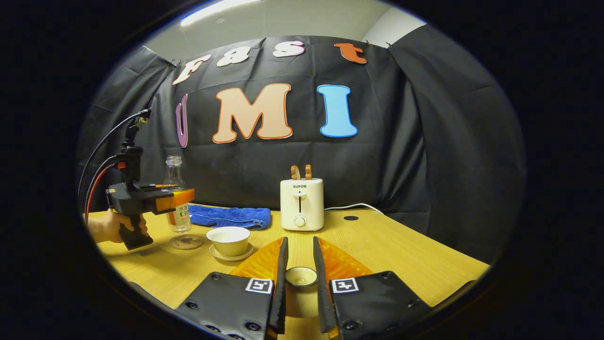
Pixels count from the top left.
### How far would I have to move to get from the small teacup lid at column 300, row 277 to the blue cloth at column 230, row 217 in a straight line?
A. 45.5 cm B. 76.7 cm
A.

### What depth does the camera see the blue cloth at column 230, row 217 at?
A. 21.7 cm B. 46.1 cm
B.

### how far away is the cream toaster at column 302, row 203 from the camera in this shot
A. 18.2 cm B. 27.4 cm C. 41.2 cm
C.

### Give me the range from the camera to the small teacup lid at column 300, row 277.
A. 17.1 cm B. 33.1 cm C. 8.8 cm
C.

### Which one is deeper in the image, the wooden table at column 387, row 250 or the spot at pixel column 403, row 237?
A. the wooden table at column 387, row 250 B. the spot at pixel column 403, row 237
B.

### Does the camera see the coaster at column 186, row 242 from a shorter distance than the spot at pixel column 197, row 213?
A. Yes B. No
A.

